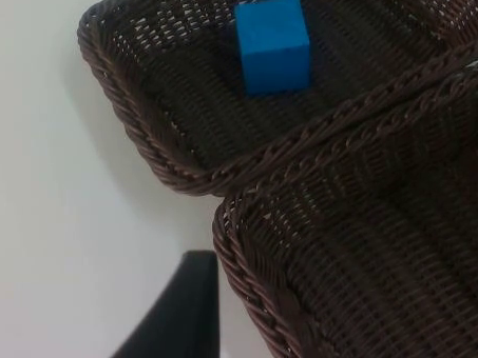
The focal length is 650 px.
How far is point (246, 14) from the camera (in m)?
0.479
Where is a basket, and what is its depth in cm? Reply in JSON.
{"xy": [403, 10], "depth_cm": 54.5}
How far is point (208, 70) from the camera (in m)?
0.521
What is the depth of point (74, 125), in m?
0.515
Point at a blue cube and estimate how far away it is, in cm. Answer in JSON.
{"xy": [273, 44], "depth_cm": 46.1}
